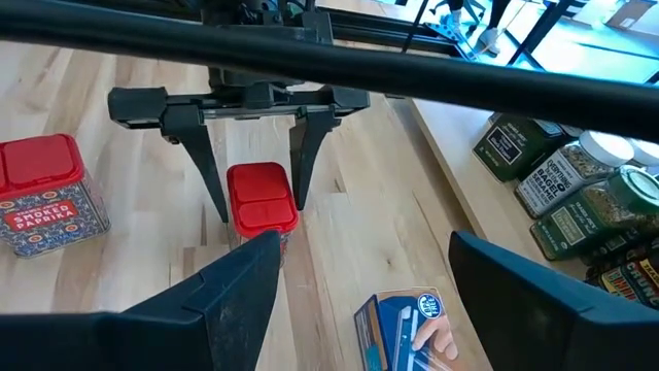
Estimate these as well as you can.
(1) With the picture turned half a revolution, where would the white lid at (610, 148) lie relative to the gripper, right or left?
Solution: Left
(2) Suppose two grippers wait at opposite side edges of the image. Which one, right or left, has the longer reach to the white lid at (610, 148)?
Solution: Left
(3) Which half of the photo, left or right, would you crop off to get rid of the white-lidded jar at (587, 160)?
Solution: Right
